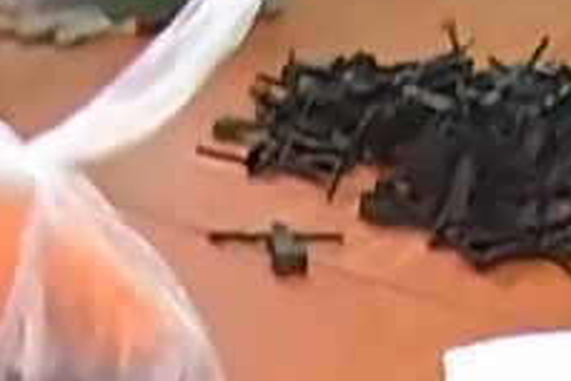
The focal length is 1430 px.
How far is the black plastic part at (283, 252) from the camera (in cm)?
91.2
